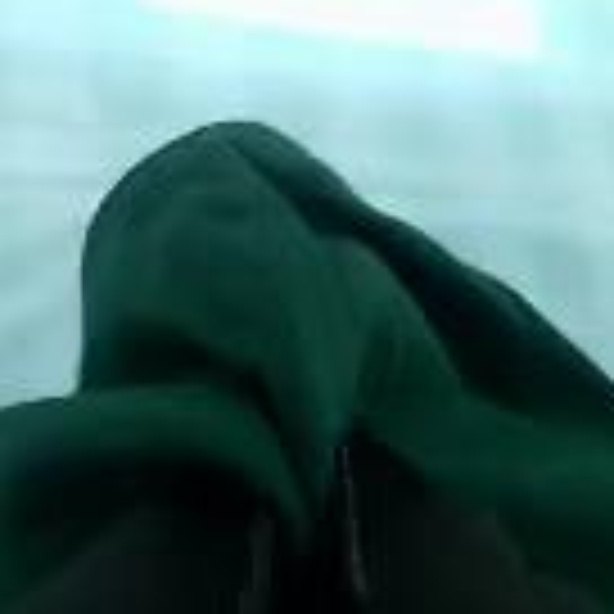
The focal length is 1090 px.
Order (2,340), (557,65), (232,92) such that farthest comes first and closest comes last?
(557,65) → (232,92) → (2,340)

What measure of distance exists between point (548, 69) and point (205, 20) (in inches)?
8.35

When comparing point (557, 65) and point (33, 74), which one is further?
point (557, 65)

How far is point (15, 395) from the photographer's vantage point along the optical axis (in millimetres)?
432

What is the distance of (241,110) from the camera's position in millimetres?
523

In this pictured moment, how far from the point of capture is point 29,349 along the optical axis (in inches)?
17.34

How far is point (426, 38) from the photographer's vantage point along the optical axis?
1.935ft

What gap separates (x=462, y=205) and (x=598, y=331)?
10.1cm

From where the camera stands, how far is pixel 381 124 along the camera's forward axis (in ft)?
1.832

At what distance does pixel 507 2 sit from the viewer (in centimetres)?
62.6

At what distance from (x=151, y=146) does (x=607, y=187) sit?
10.69 inches

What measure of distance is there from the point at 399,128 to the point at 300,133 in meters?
0.059

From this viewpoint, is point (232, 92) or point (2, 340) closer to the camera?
point (2, 340)

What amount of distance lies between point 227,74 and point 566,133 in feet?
0.679

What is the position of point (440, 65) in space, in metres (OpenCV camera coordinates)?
(0.073, -0.132, 0.588)

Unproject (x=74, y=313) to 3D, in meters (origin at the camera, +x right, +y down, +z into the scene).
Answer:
(-0.097, 0.003, 0.454)

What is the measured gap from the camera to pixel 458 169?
572 millimetres

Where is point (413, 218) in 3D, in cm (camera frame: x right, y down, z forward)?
(5.4, -4.5, 54.8)

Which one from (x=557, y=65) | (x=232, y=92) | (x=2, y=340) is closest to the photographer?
(x=2, y=340)

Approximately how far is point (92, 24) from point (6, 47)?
0.043 m

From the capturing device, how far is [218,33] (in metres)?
0.530

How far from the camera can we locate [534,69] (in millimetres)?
620
